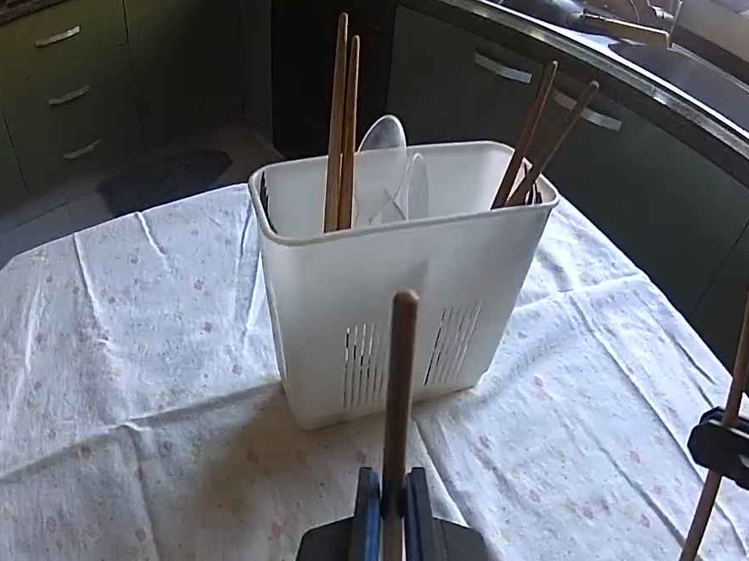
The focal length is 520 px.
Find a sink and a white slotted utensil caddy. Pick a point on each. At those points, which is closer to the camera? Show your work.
Sink: at (714, 85), depth ≈ 82.2 cm
White slotted utensil caddy: at (403, 279), depth ≈ 24.1 cm
Compare the depths: 24.1 < 82.2
Closer to the camera: white slotted utensil caddy
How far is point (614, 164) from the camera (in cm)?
71.2
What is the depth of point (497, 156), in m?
0.271
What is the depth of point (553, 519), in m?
0.304
